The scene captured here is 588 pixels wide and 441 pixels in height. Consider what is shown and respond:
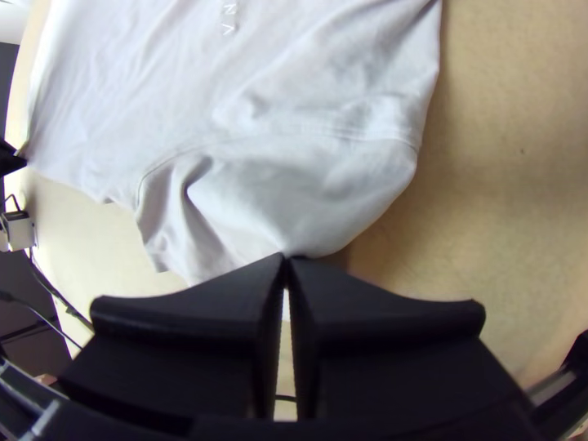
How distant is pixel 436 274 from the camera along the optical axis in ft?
0.50

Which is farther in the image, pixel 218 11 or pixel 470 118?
pixel 218 11

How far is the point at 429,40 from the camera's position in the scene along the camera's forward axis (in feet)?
0.40

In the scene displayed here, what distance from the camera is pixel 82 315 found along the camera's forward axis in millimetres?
317

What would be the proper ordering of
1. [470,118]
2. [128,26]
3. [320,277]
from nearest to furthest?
[320,277] < [470,118] < [128,26]

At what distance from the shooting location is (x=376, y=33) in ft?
0.42

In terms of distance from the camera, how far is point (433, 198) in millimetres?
145

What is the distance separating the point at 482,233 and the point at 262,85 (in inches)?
6.38

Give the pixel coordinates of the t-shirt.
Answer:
[288, 188]

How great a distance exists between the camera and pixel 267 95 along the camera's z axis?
156 millimetres

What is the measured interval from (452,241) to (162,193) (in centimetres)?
19.1

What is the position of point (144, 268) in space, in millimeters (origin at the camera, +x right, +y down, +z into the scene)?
(-137, 48, 233)

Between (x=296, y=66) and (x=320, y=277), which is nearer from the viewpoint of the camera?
(x=320, y=277)

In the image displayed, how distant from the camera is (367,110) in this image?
0.13 m

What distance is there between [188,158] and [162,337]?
0.16m

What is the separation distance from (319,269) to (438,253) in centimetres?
10.2

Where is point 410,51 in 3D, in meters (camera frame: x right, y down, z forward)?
(0.067, -0.093, 0.127)

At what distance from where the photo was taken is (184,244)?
0.586 ft
